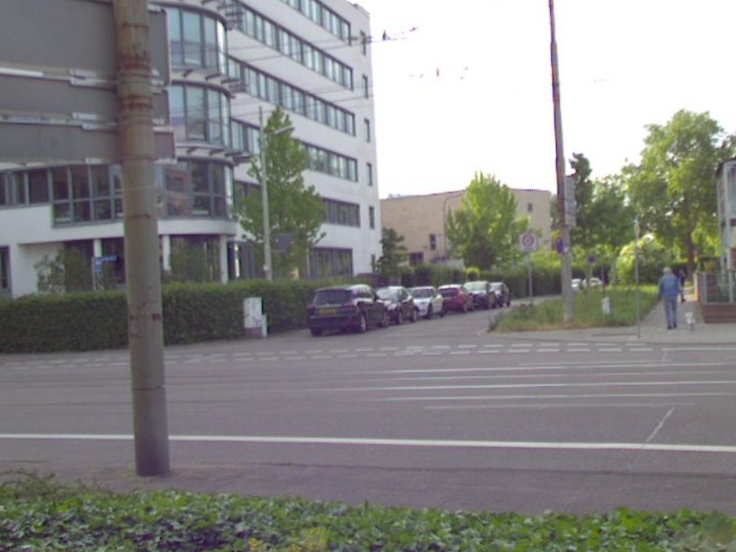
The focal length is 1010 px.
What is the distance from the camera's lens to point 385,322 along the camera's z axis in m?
36.9

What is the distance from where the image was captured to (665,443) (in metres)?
10.3

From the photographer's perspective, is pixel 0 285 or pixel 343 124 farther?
pixel 343 124

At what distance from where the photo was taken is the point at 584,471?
30.5 feet

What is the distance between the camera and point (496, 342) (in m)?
28.6

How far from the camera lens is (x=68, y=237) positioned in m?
41.7

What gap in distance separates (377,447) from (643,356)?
1173cm

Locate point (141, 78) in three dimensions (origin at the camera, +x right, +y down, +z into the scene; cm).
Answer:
(-208, -176, 924)

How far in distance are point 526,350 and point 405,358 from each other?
3077 millimetres

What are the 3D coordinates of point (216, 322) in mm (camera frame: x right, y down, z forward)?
(-4975, 1471, 33049)

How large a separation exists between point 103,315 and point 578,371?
60.9 ft

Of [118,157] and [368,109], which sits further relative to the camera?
[368,109]

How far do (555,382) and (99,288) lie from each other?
83.8 ft

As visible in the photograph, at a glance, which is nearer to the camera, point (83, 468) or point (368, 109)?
point (83, 468)

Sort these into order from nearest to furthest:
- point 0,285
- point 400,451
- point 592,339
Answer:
point 400,451 < point 592,339 < point 0,285

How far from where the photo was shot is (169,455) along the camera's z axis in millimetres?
9436

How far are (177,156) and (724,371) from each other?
10667 mm

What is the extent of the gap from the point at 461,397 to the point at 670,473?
6654mm

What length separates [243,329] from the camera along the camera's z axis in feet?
112

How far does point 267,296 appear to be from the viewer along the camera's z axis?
3535 cm

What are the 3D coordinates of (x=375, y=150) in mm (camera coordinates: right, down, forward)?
(524, -9092, 75321)

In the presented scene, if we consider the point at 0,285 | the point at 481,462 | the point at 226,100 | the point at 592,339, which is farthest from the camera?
the point at 226,100

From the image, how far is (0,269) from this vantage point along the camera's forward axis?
42.9 metres
